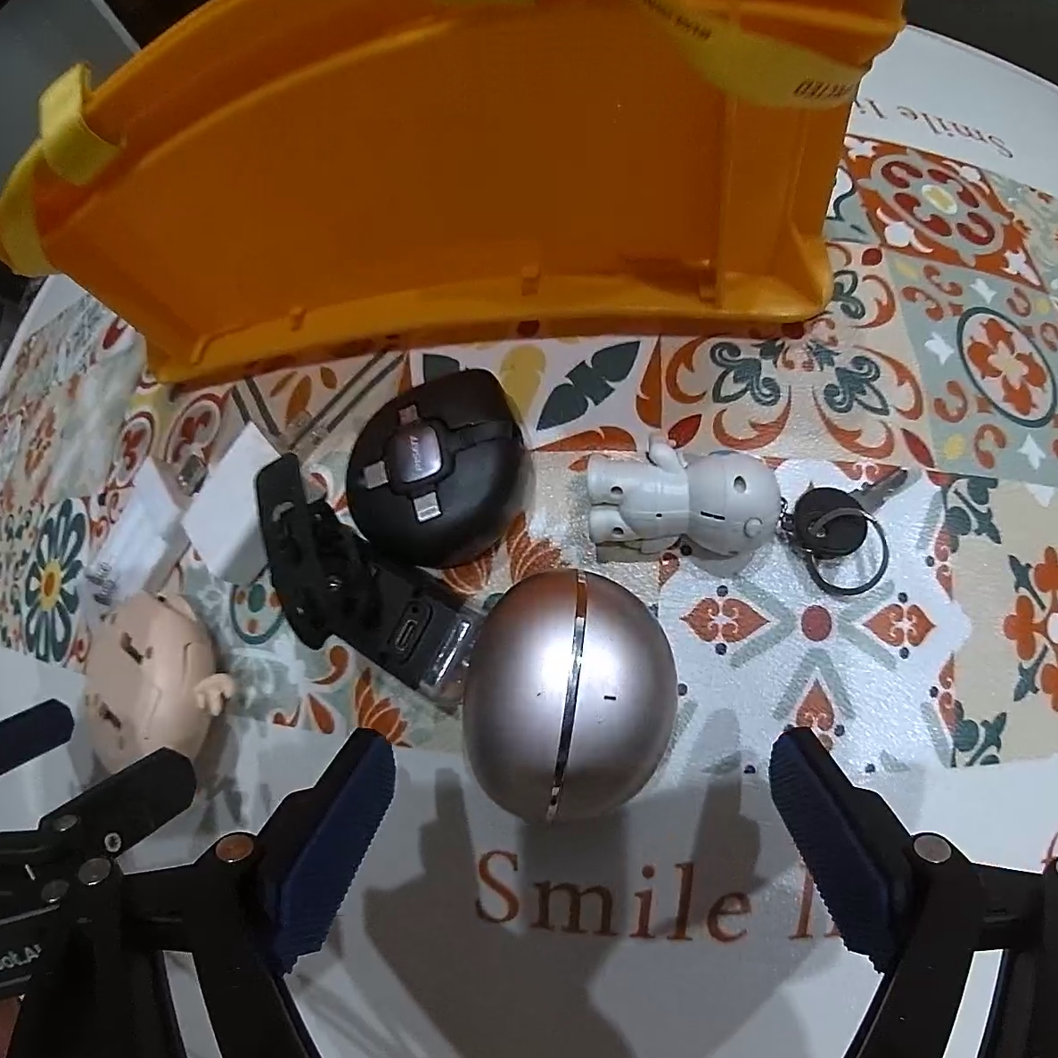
Operator: The key is how far from the camera? Report lengths in cm.
Robot: 14.2 centimetres
Operator: The black round gadget is how far from the camera? Report lengths in cm.
Robot: 14.0 centimetres
Operator: The silver egg is how far from the camera? Report lengths in cm.
Robot: 12.2 centimetres
Operator: How far should the jaws open to grab the silver egg? Report lengths in cm.
Robot: 5.0 centimetres
Operator: Distance from the silver egg located at [572, 698] to the black round gadget located at [434, 471]? Report lengths in cm.
Robot: 6.9 centimetres
